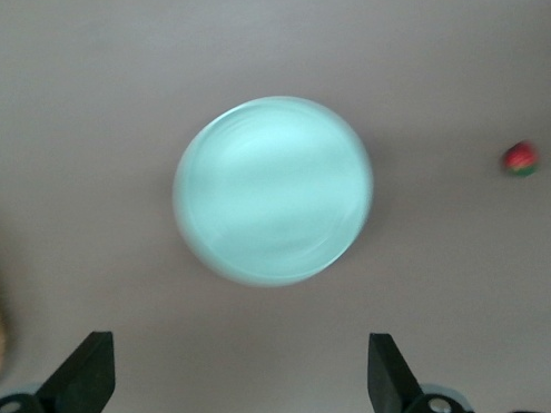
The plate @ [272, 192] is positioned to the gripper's right.
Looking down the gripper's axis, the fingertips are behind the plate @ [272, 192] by 31 cm.
